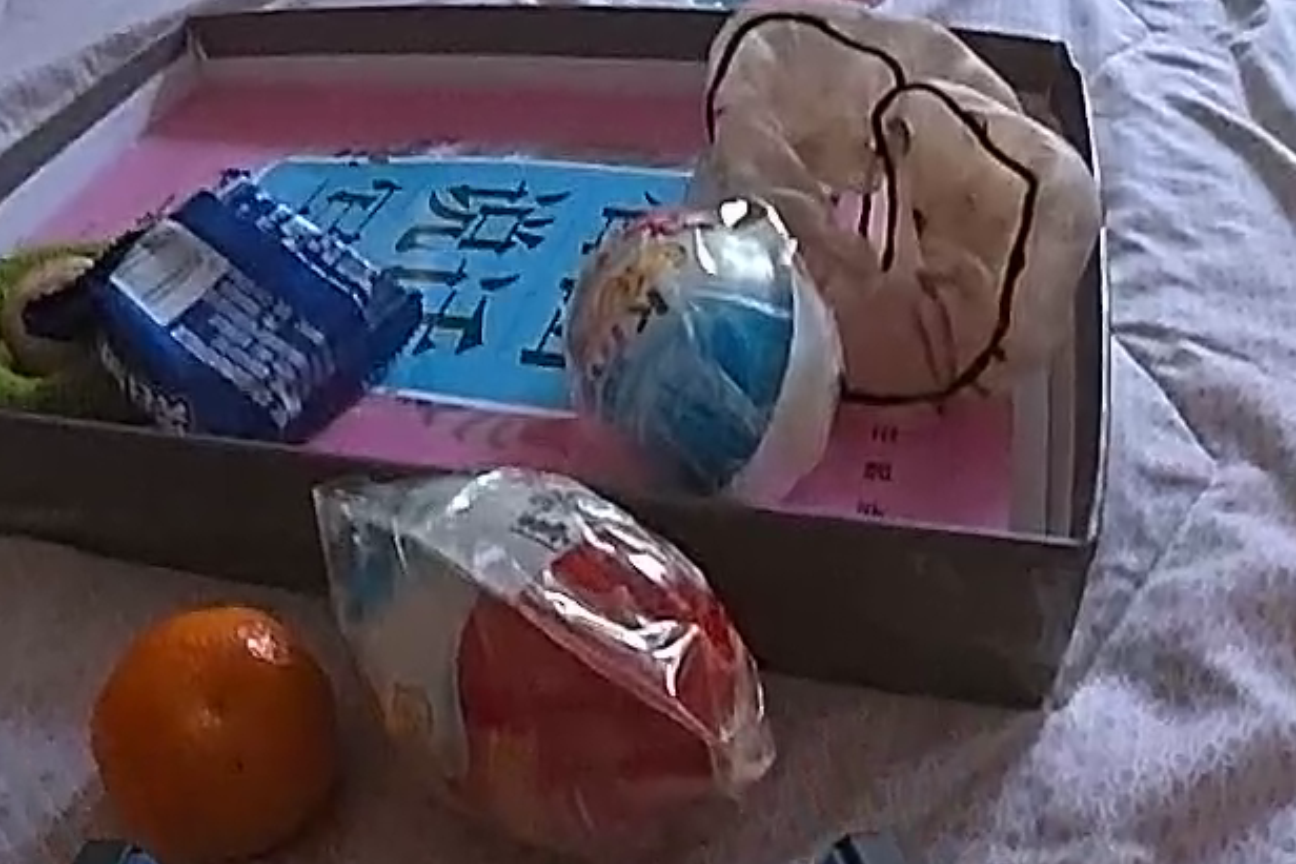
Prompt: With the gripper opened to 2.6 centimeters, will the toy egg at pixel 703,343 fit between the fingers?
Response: no

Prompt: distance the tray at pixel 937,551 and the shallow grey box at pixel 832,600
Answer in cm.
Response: 2.1 centimeters

